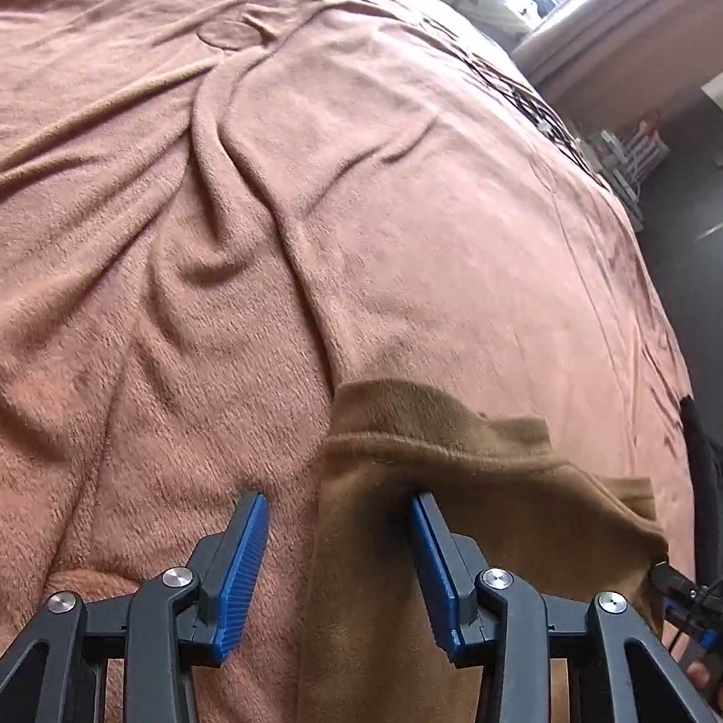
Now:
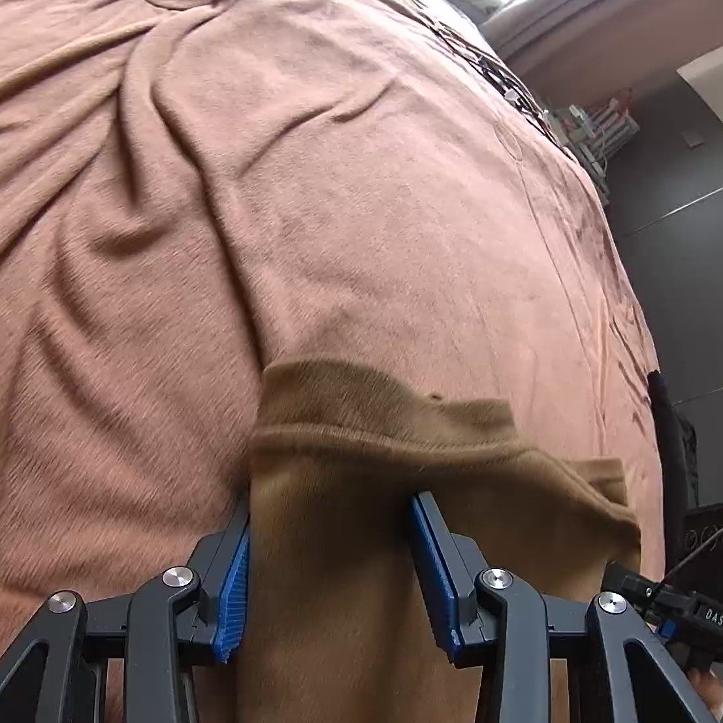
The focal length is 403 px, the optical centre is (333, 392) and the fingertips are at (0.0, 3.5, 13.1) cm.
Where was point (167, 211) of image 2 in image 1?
[247, 248]
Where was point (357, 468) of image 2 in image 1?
[415, 471]
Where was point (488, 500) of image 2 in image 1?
[530, 509]
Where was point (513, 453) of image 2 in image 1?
[550, 465]
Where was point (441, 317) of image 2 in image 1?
[484, 346]
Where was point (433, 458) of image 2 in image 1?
[484, 466]
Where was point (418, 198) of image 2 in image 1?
[461, 235]
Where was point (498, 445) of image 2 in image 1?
[538, 458]
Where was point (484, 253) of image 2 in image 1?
[522, 285]
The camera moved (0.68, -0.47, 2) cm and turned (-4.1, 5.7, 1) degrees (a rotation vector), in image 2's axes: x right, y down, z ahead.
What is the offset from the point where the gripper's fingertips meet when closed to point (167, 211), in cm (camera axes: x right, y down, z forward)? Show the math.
Same point in image 1: (247, 248)
Lens distortion: too large to triangulate
Depth by eye ≈ 11.6 cm
Right of the camera ≈ -5.5 cm
Down from the camera ≈ -6.0 cm
From the fingertips = (right, down, depth) - fingertips = (-5.5, -6.0, 11.6) - (0.0, 3.5, 13.1) = (-5.5, -9.5, -1.5) cm
Would closing now pinch that exact spot? no
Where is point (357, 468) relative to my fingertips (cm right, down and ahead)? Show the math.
Same point in image 1: (415, 471)
Lens distortion: small
Without the rotation = (415, 471) rotated by (4.1, -5.7, -1) degrees = (374, 439)
Disparity in y = 439 - 468 = -29 px
Pixels from centre = 439 - 392 = 47 px
Depth = (focal length × move down - pixels from centre × move ahead) / disparity = (403 × (-0.47) - 47 × 2) / (-29) = (-189.41 - 94) / (-29) = -283.41 / (-29) = 9.8 cm
Right of the camera = (x - centre x) × depth / focal length = (357 - 333) × 9.8 / 403 = 0.6 cm
Down from the camera = (y - centre y) × depth / focal length = (468 - 392) × 9.8 / 403 = 1.8 cm
From the fingertips = (right, down, depth) - fingertips = (0.6, 1.8, 9.8) - (0.0, 3.5, 13.1) = (0.6, -1.7, -3.3) cm
Would closing now pinch that exact spot? no
